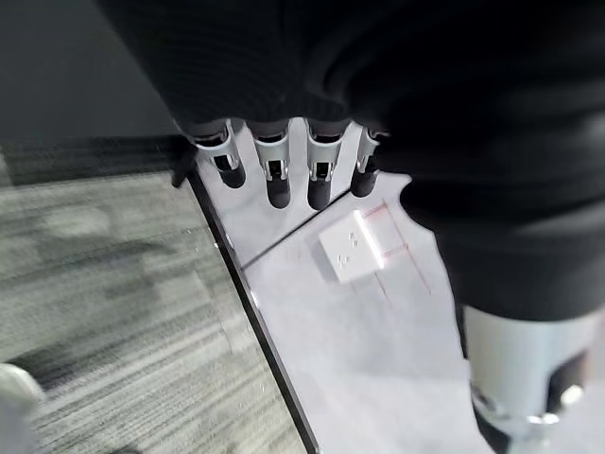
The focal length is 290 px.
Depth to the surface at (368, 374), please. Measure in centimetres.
46.6 cm
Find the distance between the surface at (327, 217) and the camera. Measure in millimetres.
463 mm
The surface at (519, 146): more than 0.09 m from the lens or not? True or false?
false
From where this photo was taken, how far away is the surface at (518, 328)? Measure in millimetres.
68 mm
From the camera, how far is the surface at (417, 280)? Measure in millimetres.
364 mm
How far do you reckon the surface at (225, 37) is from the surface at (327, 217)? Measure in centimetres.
40.4 cm
